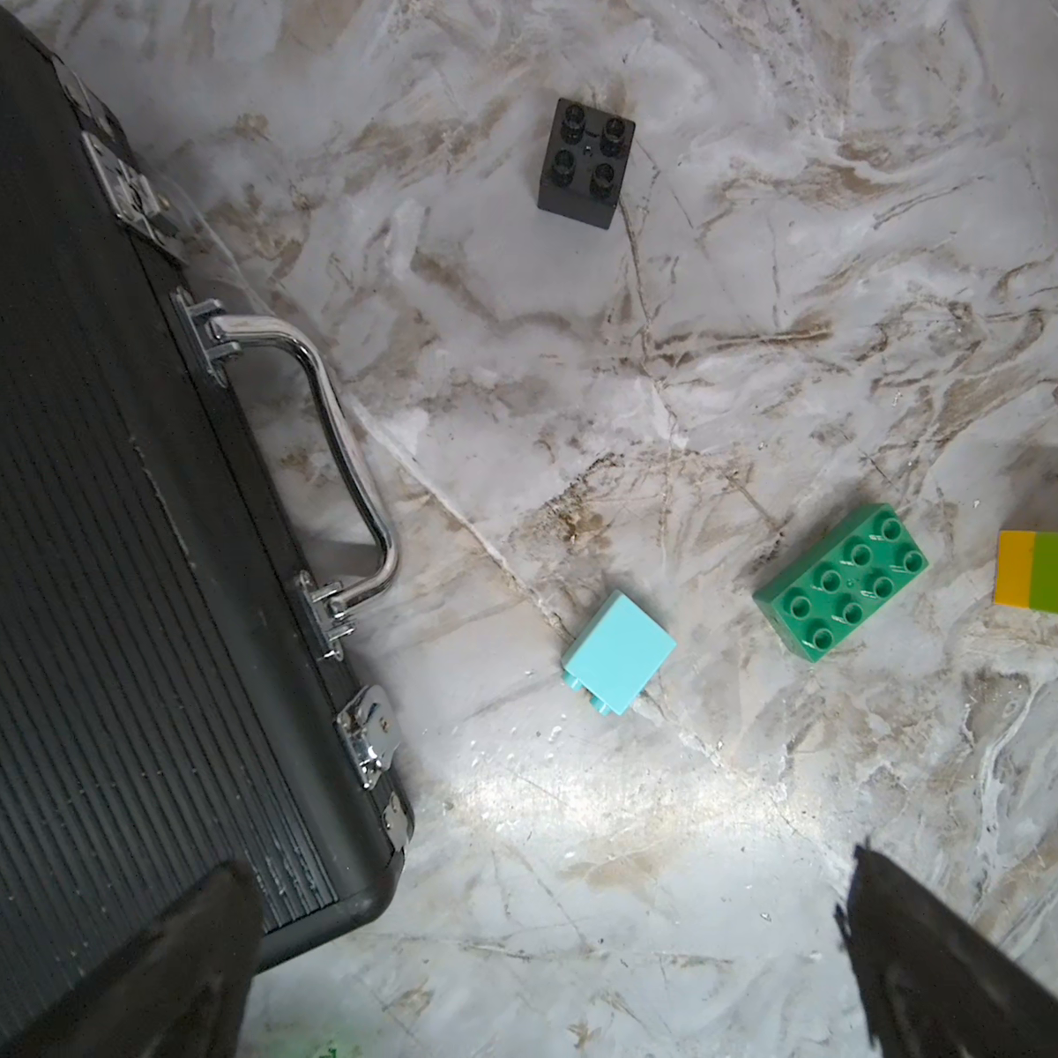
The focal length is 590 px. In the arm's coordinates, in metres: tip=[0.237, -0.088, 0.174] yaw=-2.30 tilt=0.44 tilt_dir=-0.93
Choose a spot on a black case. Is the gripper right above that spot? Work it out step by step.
Black case: pixel (41, 699)
Where the gripper would land: (516, 657)
Error right in the picture ≈ -0.152 m
Error up in the picture ≈ 0.004 m
Picture right, in the arm's axes = (cos(yaw), sin(yaw)) = (cos(-2.30), sin(-2.30)) = (-0.666, -0.746)
Picture up, in the arm's axes = (-sin(yaw), cos(yaw)) = (0.746, -0.666)
Move = error right × picture right + error up × picture up = -0.152 × (-0.666, -0.746) + 0.004 × (0.746, -0.666) = (0.104, 0.111) m
Target = tip + move = (0.237, -0.088) + (0.104, 0.111) = (0.341, 0.023) m
Distance to move = √(0.104² + 0.111²) = 0.152 m
Lined up (within 0.02 m)? 0.152 ≥ 0.02, so no
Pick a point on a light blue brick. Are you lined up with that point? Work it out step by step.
Light blue brick: pixel (623, 644)
Where the gripper would land: (516, 657)
Error right in the picture ≈ 0.044 m
Error up in the picture ≈ 0.007 m
Picture right, in the arm's axes = (cos(yaw), sin(yaw)) = (cos(-2.30), sin(-2.30)) = (-0.666, -0.746)
Picture up, in the arm's axes = (-sin(yaw), cos(yaw)) = (0.746, -0.666)
Move = error right × picture right + error up × picture up = 0.044 × (-0.666, -0.746) + 0.007 × (0.746, -0.666) = (-0.024, -0.037) m
Target = tip + move = (0.237, -0.088) + (-0.024, -0.037) = (0.213, -0.125) m
Distance to move = √((-0.024)² + (-0.037)²) = 0.044 m
Lined up (within 0.02 m)? 0.044 ≥ 0.02, so no
